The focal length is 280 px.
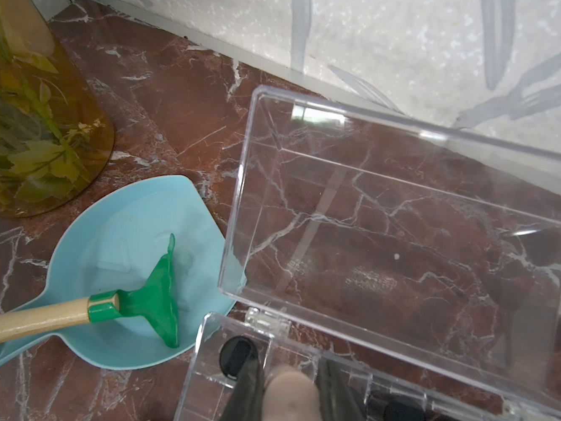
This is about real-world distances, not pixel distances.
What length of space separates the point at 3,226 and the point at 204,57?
0.269 metres

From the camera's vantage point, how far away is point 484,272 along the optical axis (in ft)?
0.769

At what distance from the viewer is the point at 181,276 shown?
244mm

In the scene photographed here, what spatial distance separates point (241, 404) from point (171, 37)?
1.385 ft

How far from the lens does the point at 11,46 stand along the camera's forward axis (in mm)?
207

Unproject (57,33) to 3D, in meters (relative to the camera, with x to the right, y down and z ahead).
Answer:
(-0.301, -0.223, 0.394)

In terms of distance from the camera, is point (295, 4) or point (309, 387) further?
point (295, 4)

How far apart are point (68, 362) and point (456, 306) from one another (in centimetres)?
30.8

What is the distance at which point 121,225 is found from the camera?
10.49 inches

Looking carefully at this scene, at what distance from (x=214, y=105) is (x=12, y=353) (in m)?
0.262

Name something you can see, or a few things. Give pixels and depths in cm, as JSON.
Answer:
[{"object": "pale pink lipstick", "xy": [291, 407], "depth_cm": 7.8}]

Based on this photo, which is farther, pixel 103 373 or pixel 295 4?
pixel 295 4

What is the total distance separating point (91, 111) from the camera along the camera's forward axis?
0.283 m

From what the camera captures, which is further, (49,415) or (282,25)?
(282,25)

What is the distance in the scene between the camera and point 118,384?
0.709 ft

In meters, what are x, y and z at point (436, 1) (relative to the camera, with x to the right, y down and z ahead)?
(0.134, -0.167, 0.239)

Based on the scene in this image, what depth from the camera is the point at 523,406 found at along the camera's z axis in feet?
0.384

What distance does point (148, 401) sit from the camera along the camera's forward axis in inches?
8.28
